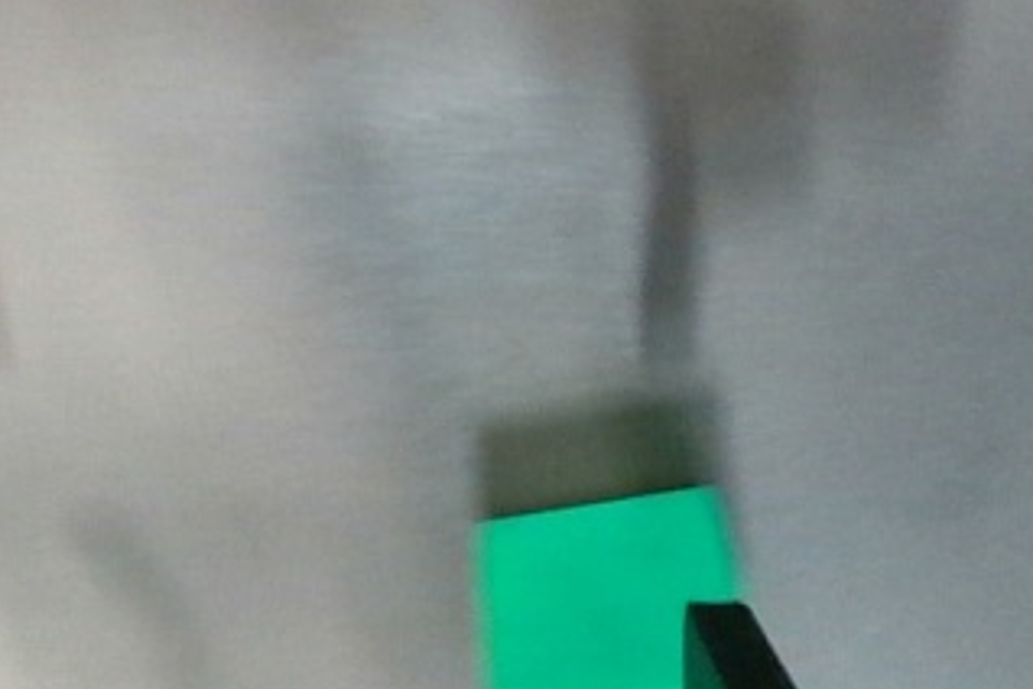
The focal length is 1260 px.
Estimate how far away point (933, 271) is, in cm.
16.2
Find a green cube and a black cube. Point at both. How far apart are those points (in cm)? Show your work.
Green cube: at (602, 671), depth: about 15.8 cm
Black cube: at (592, 446), depth: about 17.6 cm
Offset in the image plane: about 2.4 cm
Depth offset = 17.6 - 15.8 = 1.8 cm
Straight-line distance = sqrt(offset in the image plane^2 + depth offset^2) = sqrt(2.4^2 + 1.8^2) = 3.0 cm
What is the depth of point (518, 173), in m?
0.157
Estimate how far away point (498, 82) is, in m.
0.151
